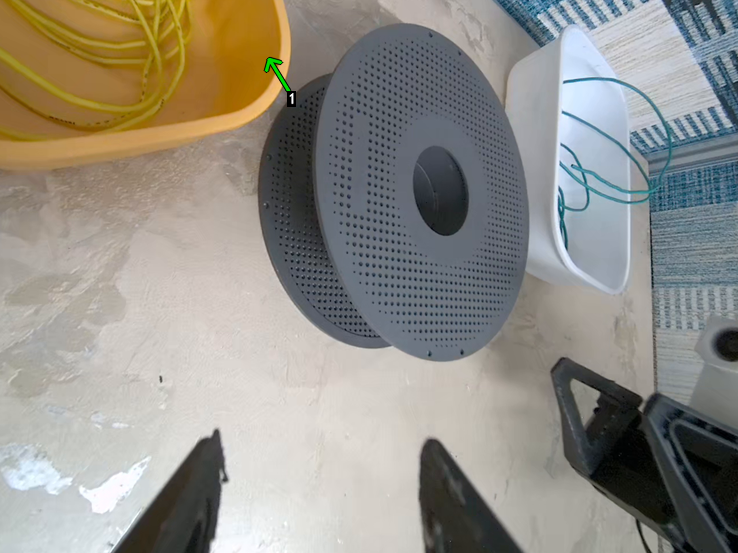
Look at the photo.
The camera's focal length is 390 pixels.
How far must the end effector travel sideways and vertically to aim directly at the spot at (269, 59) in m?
0.023 meters to the left and 0.077 meters up in the gripper frame.

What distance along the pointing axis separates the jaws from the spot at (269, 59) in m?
Roughly 0.153 meters ahead of the tips.

